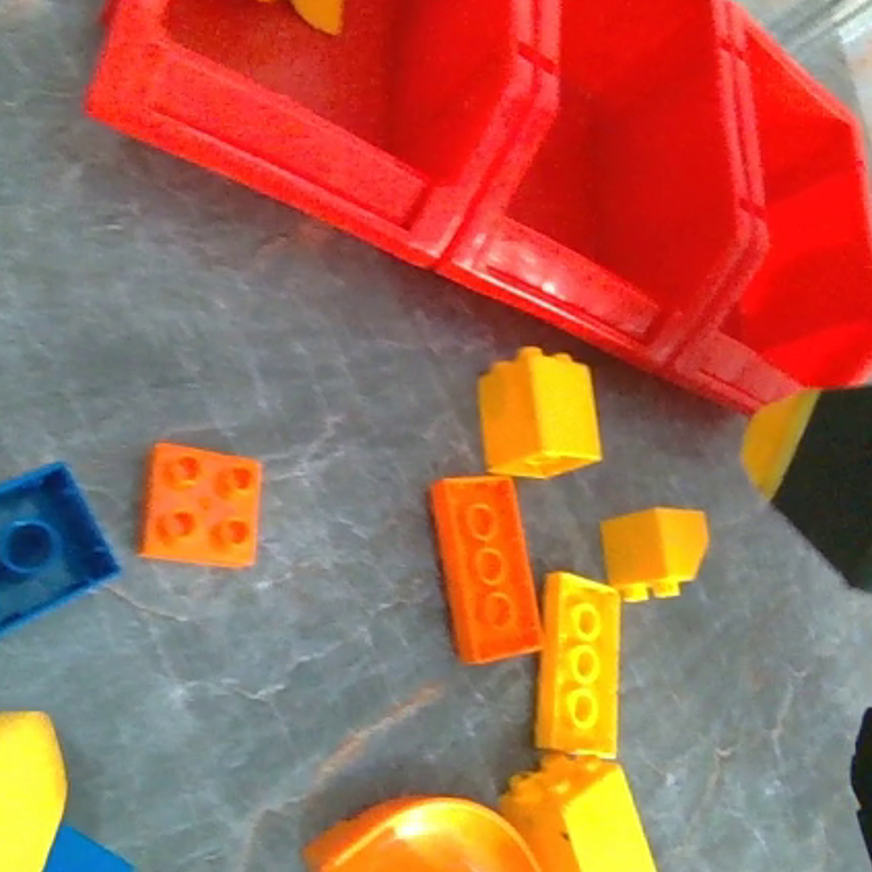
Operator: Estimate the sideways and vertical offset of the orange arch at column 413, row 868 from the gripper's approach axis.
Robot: left: 1.1 cm, down: 14.5 cm
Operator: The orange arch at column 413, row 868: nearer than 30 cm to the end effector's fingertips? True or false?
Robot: true
